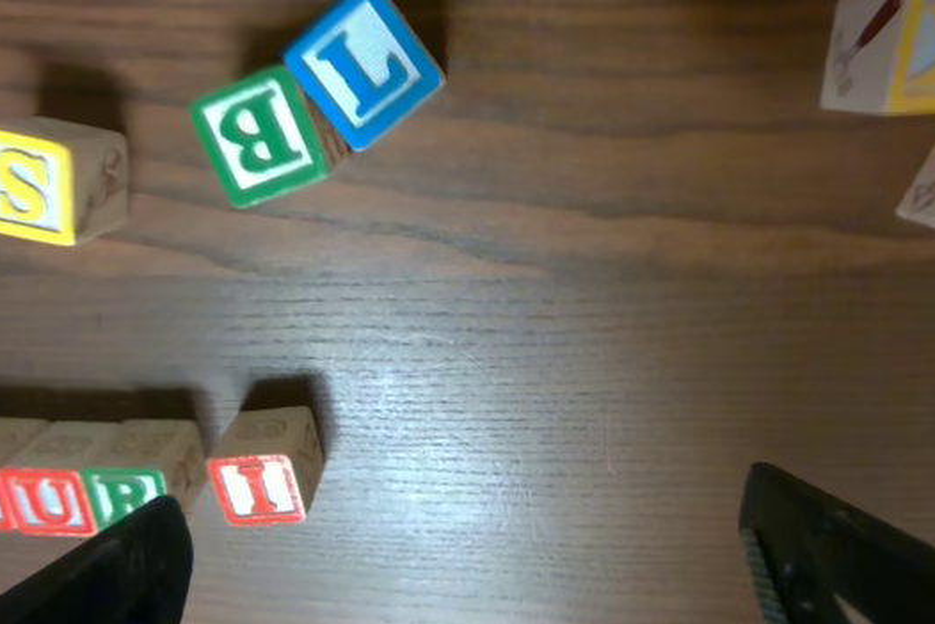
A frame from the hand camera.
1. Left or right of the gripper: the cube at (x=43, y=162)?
Left!
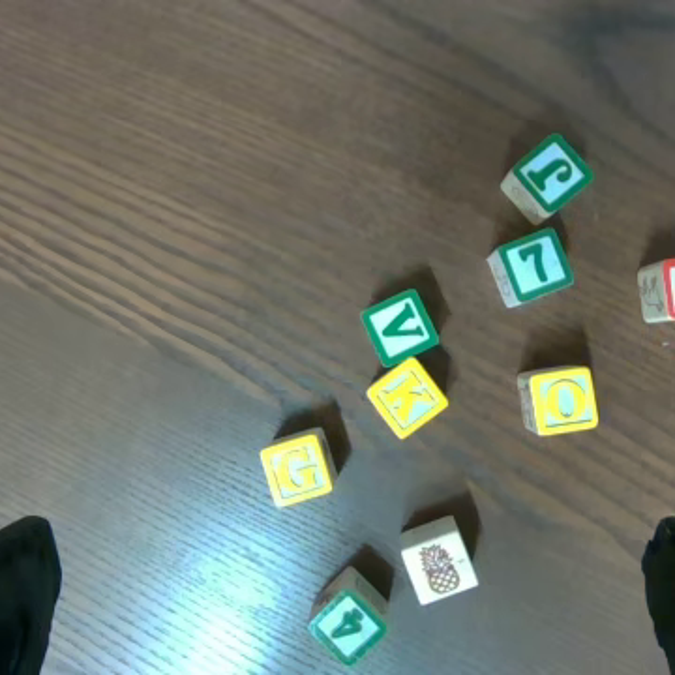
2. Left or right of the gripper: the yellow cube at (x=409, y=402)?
Right!
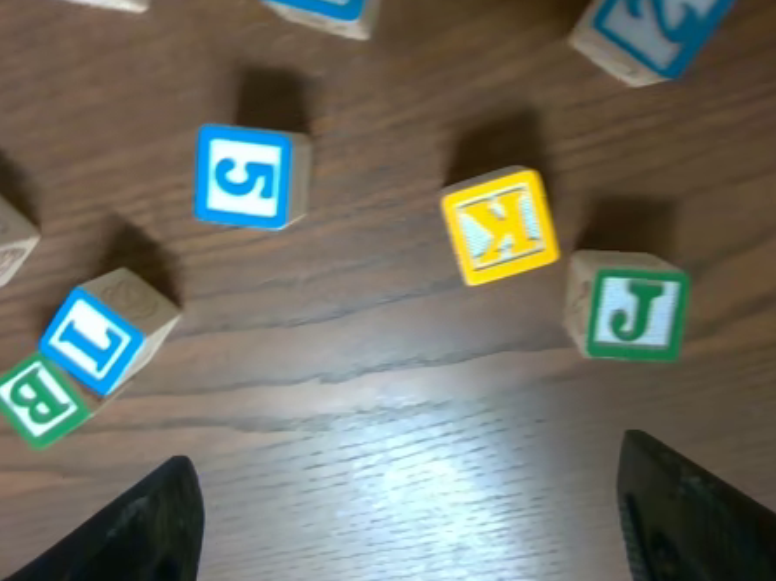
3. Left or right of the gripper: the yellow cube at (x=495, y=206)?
Right!
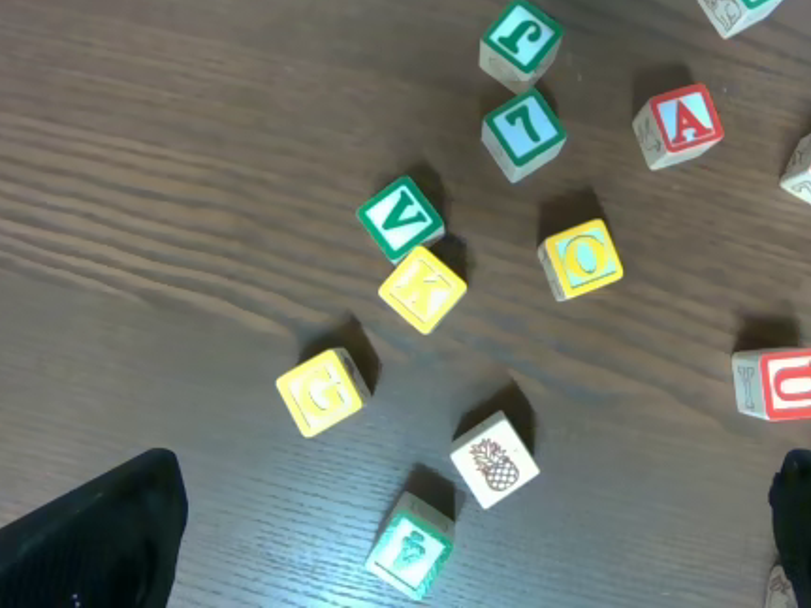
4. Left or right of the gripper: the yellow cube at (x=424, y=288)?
Left!
